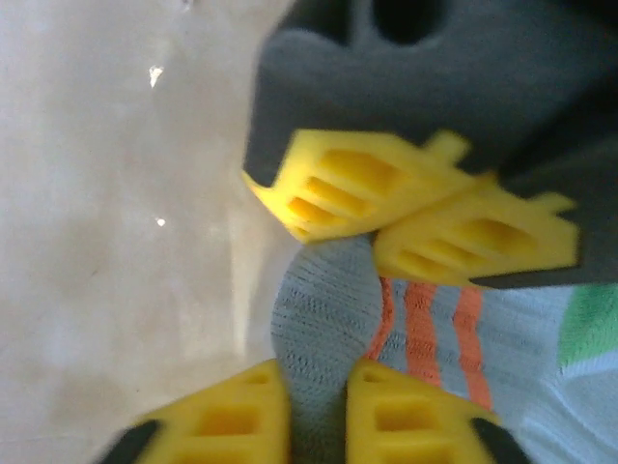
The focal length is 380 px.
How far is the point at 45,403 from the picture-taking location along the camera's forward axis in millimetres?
79

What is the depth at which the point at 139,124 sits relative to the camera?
9.1 cm

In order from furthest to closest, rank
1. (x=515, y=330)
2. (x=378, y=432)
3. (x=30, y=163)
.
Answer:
(x=515, y=330), (x=30, y=163), (x=378, y=432)

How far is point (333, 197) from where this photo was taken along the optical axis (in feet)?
0.199

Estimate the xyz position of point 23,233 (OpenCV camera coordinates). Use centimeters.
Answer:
(-6.1, -0.1, 8.0)

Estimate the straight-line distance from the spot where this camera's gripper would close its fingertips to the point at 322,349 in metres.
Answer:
0.019

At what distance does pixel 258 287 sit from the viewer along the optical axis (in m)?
0.101

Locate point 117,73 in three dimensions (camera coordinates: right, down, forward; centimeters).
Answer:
(-4.6, -3.9, 9.0)

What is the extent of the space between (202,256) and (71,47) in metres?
0.056

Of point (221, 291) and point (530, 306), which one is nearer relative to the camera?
point (221, 291)

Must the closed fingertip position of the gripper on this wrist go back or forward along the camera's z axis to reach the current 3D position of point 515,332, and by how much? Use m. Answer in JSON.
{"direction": "forward", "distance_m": 0.032}

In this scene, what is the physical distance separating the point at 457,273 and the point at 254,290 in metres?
0.053

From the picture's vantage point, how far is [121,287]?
0.087m

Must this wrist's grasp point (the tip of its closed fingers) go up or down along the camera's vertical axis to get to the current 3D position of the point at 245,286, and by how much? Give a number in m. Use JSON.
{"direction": "up", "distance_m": 0.022}

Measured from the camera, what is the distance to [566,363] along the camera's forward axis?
134 millimetres

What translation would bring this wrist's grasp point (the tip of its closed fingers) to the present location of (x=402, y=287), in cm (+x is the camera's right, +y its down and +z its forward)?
(2.6, -2.1, 1.4)

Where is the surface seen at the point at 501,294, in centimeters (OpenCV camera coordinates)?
(6.3, 1.9, 12.3)

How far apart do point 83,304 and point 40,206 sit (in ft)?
0.076

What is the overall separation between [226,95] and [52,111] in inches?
1.59

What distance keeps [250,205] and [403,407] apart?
6.1 centimetres

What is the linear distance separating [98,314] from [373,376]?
0.062 m

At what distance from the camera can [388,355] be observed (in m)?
0.104

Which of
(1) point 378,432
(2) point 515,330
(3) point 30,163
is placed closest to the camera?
(1) point 378,432

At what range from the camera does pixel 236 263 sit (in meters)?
0.099

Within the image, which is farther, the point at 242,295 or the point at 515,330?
the point at 515,330

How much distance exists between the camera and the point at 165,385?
0.089m
